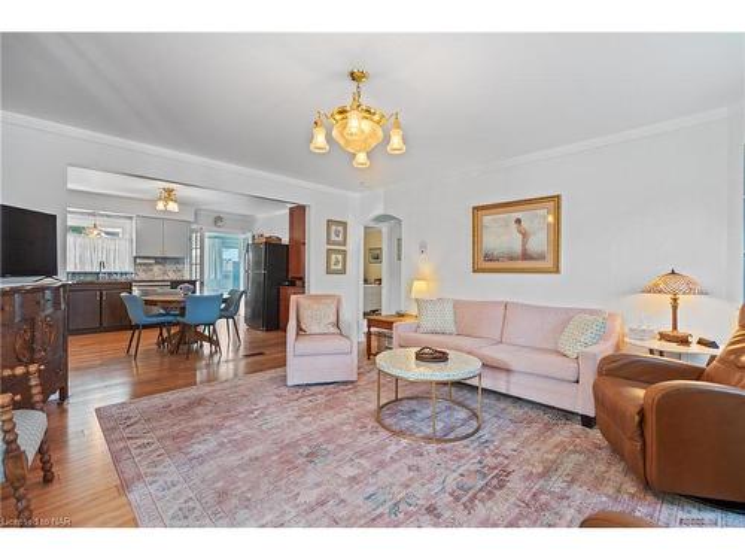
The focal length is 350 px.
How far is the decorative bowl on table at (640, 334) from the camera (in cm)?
286.2
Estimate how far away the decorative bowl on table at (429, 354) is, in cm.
261.1
